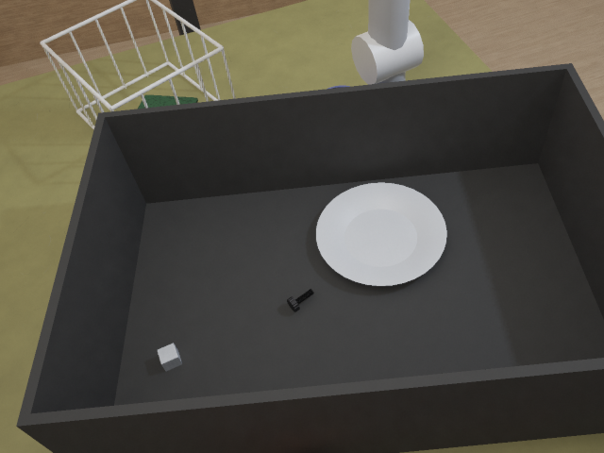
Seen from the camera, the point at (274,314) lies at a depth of 0.730 m.
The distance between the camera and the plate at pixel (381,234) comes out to 0.785 m.
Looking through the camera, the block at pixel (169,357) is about 0.686 m away.
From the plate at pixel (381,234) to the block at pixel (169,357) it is 0.315 m.
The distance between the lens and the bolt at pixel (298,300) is 0.724 m.
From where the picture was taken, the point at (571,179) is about 0.729 m away.
